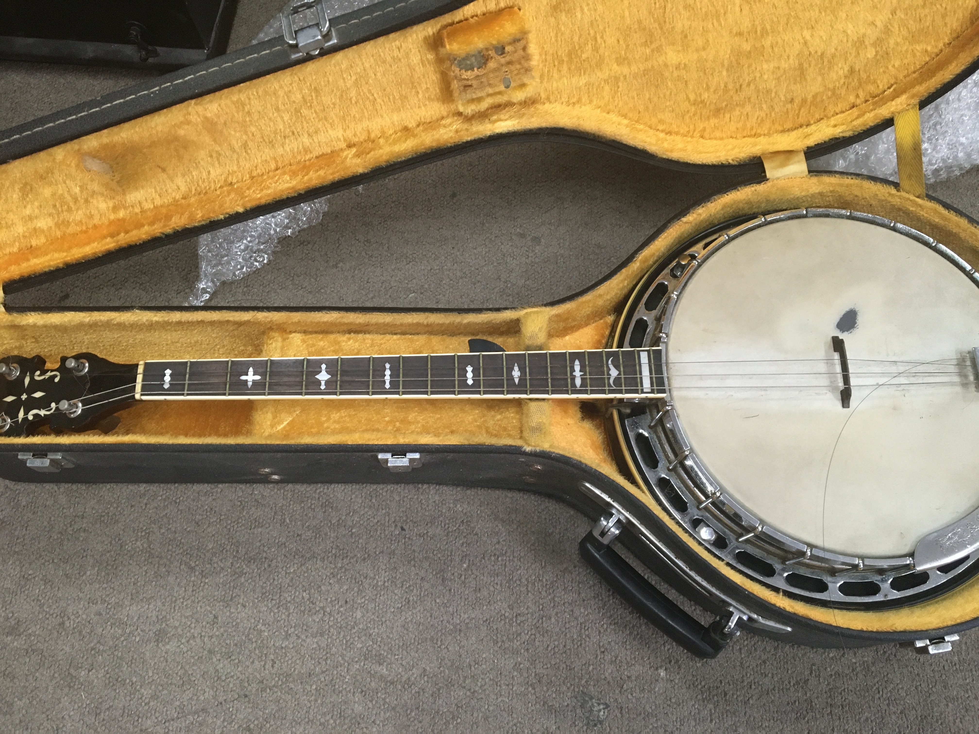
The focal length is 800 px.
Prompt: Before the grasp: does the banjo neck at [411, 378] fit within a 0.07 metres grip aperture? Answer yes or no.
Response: Yes.

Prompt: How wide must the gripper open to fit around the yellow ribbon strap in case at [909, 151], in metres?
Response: About 0.020 metres.

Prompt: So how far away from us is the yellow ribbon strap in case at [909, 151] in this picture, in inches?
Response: About 27.4 inches.

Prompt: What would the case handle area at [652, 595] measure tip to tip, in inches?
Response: About 5.7 inches.

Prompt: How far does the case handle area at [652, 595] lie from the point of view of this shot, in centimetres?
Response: About 66.3 centimetres.

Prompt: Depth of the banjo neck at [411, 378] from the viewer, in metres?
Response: About 0.661 metres.

